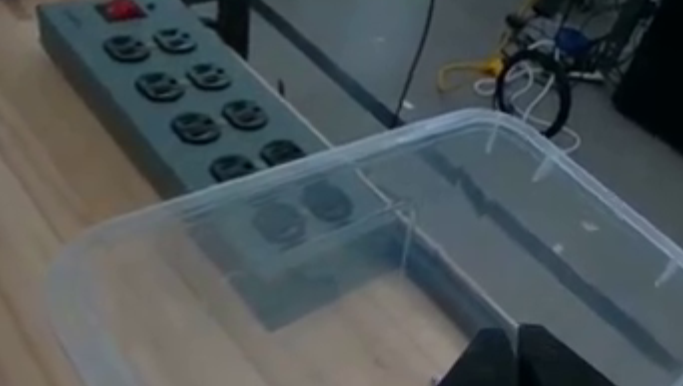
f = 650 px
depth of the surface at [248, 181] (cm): 28
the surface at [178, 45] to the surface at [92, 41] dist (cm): 6
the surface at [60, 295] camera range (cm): 23
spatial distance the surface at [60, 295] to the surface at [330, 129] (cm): 175
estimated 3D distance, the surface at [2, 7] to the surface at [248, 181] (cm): 45
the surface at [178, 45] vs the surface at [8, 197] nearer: surface at [8, 197]
